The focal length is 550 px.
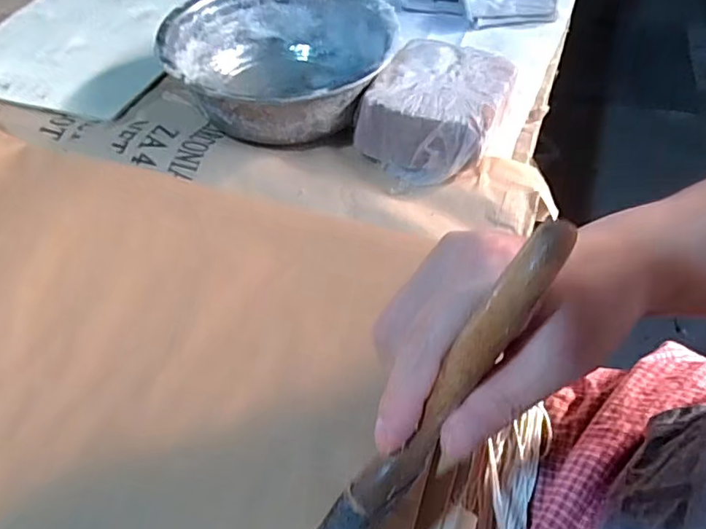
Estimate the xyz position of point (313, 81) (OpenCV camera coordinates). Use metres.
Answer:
(-0.041, -0.195, 0.597)

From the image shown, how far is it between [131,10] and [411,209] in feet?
1.617

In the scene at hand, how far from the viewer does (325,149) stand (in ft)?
1.723

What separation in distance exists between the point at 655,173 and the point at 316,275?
5.180ft

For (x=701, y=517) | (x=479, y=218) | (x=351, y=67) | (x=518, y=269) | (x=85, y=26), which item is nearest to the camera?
(x=518, y=269)

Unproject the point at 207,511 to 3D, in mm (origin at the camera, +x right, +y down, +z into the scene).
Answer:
(-78, 133, 287)

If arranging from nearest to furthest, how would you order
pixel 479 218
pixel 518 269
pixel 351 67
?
pixel 518 269, pixel 479 218, pixel 351 67

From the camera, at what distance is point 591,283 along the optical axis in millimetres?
202

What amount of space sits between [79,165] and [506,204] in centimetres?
35.9

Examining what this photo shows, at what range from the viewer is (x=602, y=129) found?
1730 mm

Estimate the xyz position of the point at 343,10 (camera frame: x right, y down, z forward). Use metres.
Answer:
(-0.010, -0.271, 0.600)

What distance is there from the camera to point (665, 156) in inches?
66.00

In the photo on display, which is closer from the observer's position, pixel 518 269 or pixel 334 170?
pixel 518 269

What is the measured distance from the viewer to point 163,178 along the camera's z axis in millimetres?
463

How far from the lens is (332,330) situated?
0.364 metres

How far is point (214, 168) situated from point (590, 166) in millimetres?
1416

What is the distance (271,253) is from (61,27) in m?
0.496

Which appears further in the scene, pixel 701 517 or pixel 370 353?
pixel 370 353

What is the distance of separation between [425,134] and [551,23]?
0.338 m

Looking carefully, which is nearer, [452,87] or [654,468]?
[654,468]

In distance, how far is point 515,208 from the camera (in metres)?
0.464

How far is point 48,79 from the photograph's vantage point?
62.5 centimetres

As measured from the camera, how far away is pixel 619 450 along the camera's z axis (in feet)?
1.254
